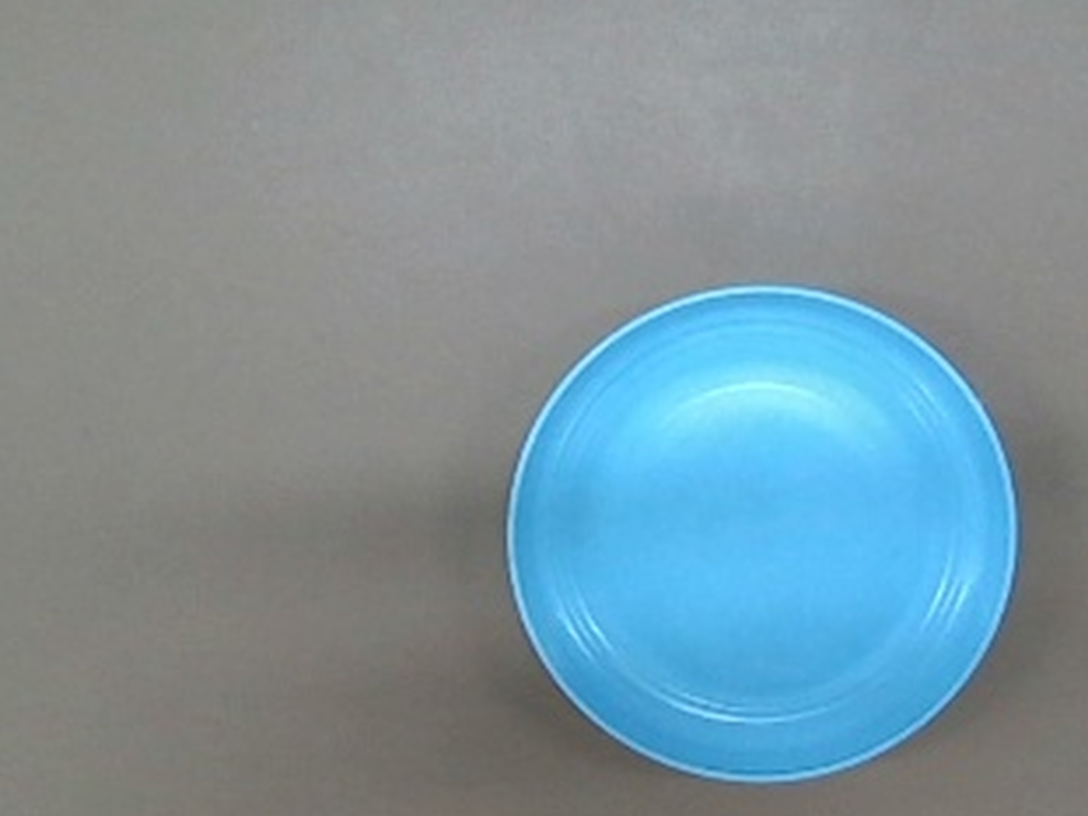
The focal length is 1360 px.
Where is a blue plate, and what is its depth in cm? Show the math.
Position in the image: (760, 506)
Endpoints: (509, 534), (1016, 534)
Size in pixels = 1016 - 509 = 507 px
Actual size ≈ 19.7 cm
Distance = focal length · actual size / size in pixels = 1360 · 19.7 / 507 = 52.8 cm
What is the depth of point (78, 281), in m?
0.542
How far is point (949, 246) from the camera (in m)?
0.533
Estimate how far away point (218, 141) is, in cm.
53.2
